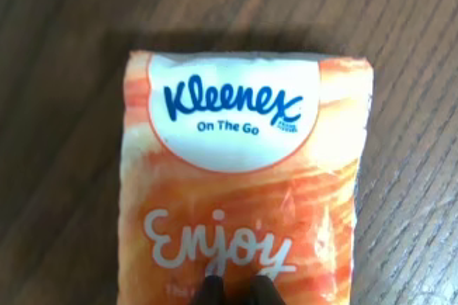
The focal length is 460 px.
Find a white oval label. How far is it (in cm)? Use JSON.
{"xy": [232, 104], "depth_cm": 9.1}
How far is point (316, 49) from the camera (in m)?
0.119
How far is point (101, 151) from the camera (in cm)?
13.0
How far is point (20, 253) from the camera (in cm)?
13.6
